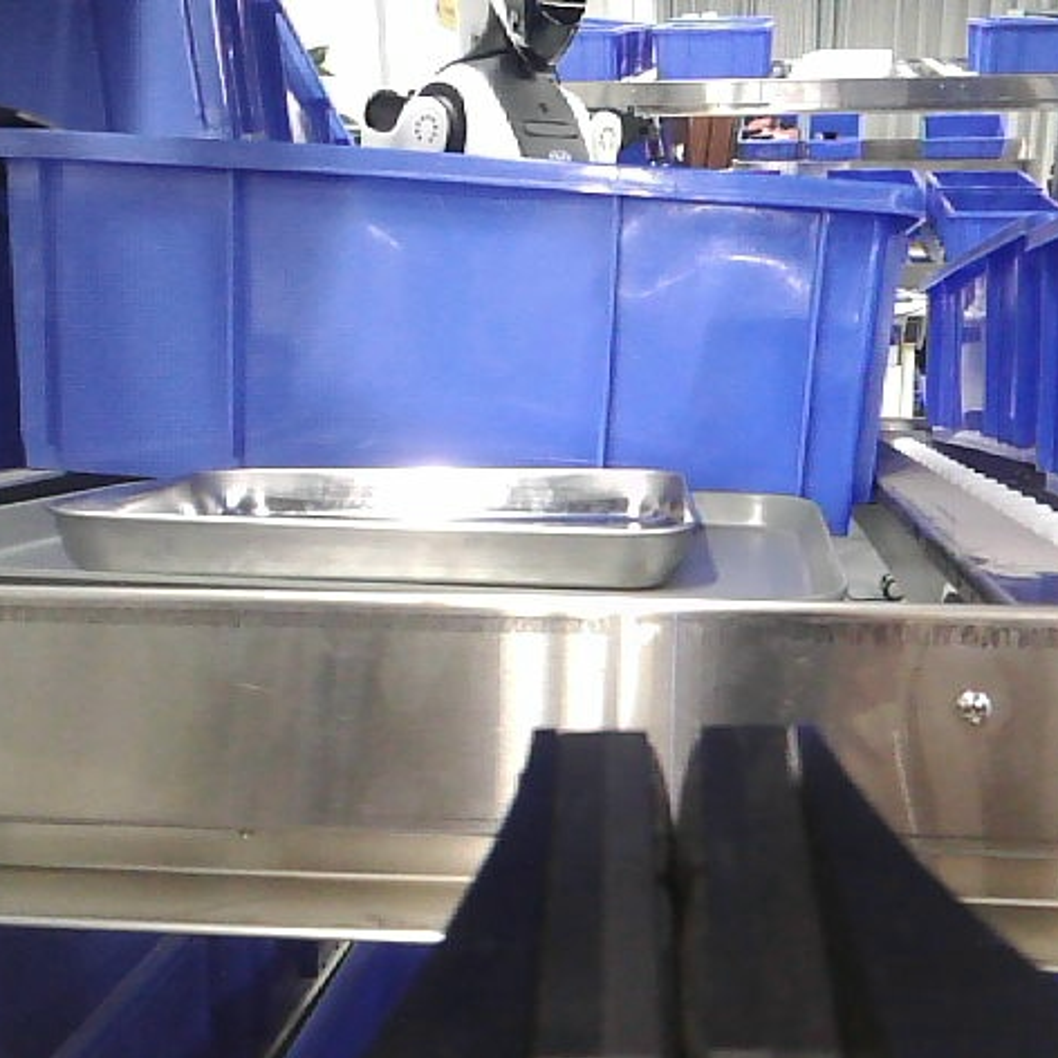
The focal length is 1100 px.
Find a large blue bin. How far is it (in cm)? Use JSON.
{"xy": [435, 312], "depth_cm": 55.4}
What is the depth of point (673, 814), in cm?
10.3
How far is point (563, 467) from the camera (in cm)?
56.3
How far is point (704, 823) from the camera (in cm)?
9.5
